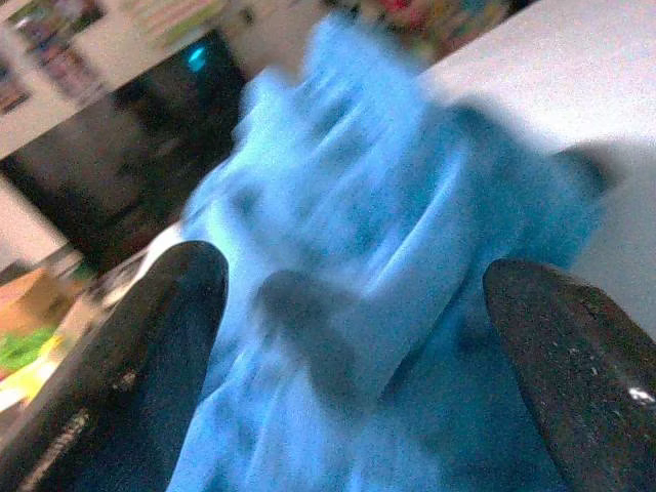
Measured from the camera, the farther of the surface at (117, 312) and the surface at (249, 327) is the surface at (249, 327).
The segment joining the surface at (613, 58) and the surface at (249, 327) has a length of 41 centimeters.
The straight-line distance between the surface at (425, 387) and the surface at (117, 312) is 7 centimeters.
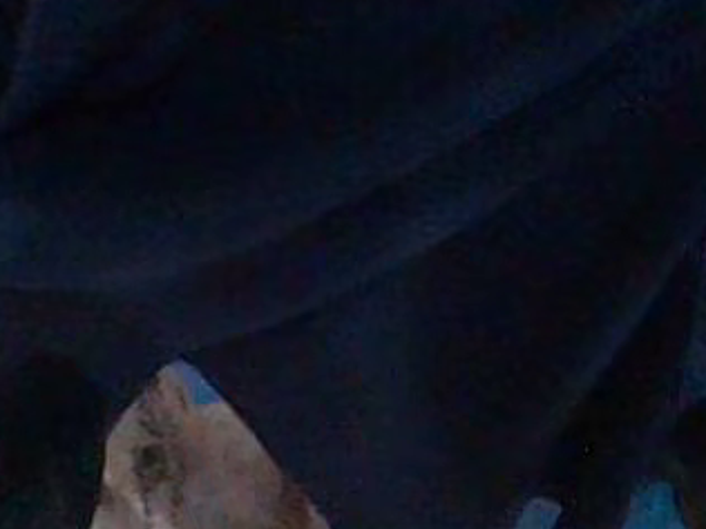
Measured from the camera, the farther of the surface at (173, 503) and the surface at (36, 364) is the surface at (173, 503).
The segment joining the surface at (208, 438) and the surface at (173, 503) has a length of 8 centimeters.
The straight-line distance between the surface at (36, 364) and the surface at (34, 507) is 2 centimeters.
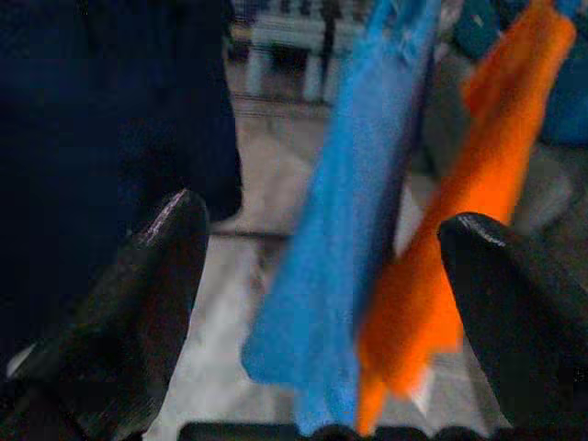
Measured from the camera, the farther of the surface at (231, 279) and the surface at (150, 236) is the surface at (231, 279).
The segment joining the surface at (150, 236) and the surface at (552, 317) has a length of 7 centimeters.
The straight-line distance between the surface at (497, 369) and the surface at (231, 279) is 86 centimeters.
